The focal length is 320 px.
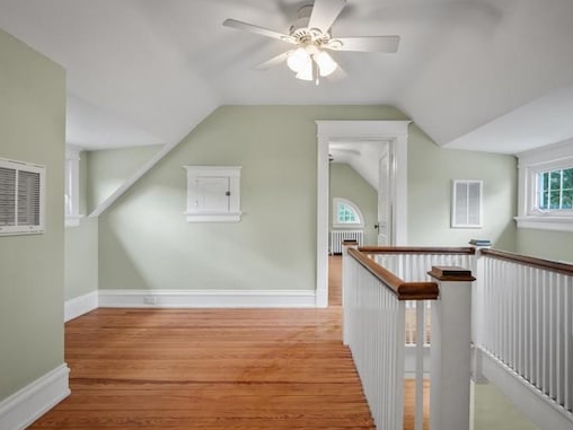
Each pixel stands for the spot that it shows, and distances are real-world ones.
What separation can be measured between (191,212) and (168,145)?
0.80 m

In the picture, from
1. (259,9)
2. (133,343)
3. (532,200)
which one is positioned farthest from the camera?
(532,200)

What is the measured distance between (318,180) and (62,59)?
98.9 inches

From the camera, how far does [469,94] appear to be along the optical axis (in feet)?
8.42

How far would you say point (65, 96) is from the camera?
2261mm

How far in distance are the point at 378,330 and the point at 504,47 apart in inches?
76.7

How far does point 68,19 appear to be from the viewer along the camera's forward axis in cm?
193

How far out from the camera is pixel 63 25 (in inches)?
76.1

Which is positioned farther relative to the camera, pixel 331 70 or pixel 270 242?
pixel 270 242

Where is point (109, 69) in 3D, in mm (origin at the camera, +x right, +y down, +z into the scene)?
(-1226, -1018, 2389)

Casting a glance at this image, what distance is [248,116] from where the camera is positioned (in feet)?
12.9

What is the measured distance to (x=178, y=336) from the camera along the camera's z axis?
9.96 ft

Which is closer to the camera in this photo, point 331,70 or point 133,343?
point 331,70

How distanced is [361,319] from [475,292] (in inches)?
43.9

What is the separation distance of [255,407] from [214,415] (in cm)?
23

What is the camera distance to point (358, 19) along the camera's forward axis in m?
2.13

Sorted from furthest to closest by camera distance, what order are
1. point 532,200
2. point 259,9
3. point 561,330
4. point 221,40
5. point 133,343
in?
point 532,200, point 133,343, point 221,40, point 259,9, point 561,330

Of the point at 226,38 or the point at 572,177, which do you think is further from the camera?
the point at 572,177

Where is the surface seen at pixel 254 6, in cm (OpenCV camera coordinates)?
(-19, -131, 207)

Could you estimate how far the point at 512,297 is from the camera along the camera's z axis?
2.11m

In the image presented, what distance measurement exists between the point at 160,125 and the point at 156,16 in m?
1.31

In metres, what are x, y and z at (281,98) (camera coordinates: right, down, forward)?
(-0.04, -1.33, 3.72)

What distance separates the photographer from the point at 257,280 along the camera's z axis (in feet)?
12.8
